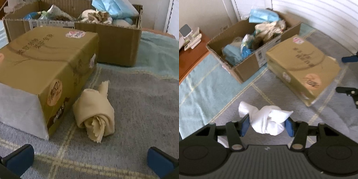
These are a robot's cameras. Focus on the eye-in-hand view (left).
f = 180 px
From one end to the other, the rolled cream cloth at column 96, row 114 is roughly 53 mm.
For the rolled cream cloth at column 96, row 114, the width is 38 mm.
